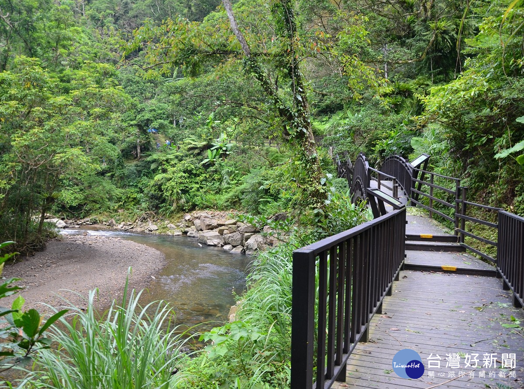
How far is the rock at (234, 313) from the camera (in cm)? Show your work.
Opposite edges: (238, 301), (233, 321)
True span ≈ 43.0 cm
Apparent span = √((238 - 233)² + (321 - 301)²) = 21 px
Focal length ≈ 340 px
Distance = focal length × true span / apparent span = 340 × 43.0 / 21 = 696.2 cm
